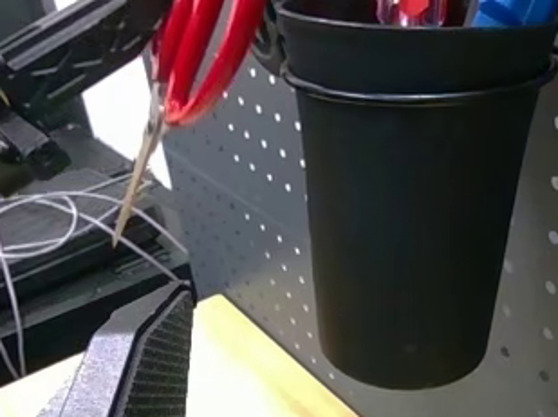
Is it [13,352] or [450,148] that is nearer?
[450,148]

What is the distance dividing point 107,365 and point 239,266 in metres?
0.447

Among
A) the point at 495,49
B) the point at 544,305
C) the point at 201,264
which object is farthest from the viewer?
the point at 201,264

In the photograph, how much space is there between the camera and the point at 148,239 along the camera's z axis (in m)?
0.845

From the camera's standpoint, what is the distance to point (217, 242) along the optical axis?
0.568m

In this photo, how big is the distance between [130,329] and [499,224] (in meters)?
0.124

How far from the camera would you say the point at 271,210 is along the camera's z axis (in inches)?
18.12

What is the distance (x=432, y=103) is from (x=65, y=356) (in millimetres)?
704

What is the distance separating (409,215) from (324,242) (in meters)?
0.030

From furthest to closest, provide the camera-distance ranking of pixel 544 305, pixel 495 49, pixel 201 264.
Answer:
pixel 201 264 → pixel 544 305 → pixel 495 49

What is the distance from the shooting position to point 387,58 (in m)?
0.170

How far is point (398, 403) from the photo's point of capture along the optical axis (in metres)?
0.404

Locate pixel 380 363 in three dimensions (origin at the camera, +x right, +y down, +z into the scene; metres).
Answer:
(0.030, 0.046, 0.207)

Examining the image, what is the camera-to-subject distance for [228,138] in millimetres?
479

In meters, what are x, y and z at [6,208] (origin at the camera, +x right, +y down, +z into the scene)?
(-0.319, 0.002, 0.877)

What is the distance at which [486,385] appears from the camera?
325mm

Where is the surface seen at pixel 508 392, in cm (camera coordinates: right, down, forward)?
(10.5, 8.4, 31.1)

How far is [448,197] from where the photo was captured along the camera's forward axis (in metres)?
0.183

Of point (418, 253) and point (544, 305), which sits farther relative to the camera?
point (544, 305)

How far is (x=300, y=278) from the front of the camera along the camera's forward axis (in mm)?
459

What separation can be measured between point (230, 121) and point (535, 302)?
251 millimetres

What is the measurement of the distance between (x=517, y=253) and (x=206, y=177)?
0.304 m

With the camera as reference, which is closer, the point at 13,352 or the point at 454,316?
the point at 454,316
